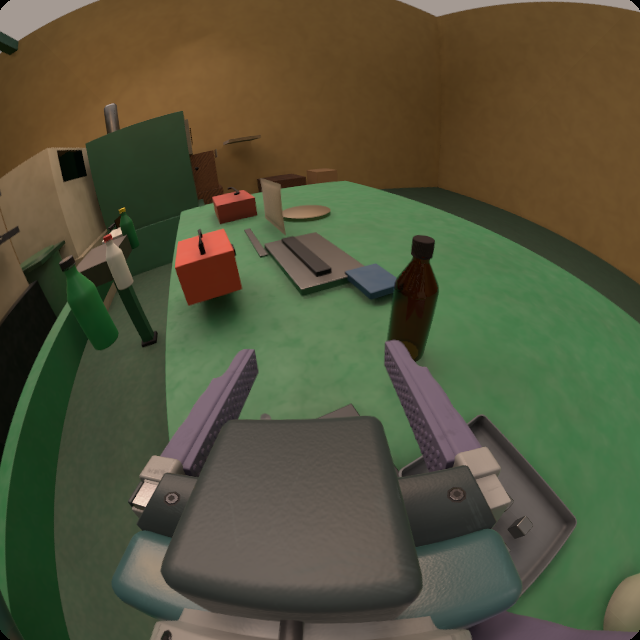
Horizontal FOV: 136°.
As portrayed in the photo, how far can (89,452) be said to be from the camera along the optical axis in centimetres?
102.1

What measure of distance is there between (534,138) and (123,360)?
7.21m

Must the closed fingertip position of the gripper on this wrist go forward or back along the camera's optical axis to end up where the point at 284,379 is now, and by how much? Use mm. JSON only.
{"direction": "forward", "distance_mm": 240}

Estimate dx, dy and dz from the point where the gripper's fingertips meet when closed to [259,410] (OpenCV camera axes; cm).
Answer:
(-8.6, 10.5, 19.5)

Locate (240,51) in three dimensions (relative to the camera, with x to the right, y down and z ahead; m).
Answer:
(-1.396, -4.716, 2.873)

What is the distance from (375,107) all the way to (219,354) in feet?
20.72

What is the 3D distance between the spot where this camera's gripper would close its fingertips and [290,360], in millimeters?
279

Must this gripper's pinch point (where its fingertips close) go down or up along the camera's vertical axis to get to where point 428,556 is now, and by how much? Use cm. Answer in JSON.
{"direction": "down", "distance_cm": 2.0}

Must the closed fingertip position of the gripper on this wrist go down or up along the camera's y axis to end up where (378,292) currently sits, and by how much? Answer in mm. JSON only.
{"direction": "up", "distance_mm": 80}

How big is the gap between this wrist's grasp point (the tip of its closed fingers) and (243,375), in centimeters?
5.1

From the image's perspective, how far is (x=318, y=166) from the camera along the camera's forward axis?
191.28 inches

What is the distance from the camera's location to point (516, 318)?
1.601 feet

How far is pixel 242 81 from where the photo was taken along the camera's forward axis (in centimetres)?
327.3

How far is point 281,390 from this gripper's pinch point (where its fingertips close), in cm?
24.4

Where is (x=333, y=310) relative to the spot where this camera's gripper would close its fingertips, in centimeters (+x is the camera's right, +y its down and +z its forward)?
(2.7, -4.3, 37.5)

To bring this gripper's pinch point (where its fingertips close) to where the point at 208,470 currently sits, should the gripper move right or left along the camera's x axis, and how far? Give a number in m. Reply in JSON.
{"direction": "left", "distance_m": 0.018}

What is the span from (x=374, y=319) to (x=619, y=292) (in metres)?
4.40

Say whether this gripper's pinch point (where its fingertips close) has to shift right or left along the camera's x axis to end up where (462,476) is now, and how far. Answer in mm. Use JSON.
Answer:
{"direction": "right", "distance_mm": 34}

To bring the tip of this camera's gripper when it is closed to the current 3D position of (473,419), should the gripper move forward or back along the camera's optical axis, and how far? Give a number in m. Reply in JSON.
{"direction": "forward", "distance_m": 0.129}

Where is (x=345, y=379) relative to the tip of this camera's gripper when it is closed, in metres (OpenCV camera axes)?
(0.039, 0.067, 0.234)
